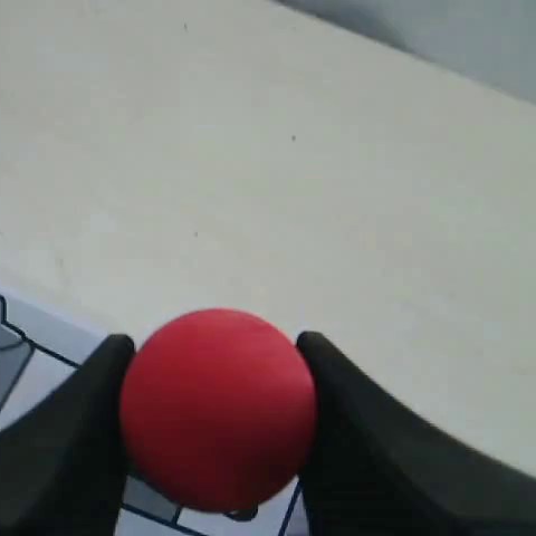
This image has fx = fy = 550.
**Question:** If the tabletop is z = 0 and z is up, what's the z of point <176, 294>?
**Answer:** It's 0.0cm up.

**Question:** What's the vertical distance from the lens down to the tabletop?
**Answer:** The camera is at 26.9cm.

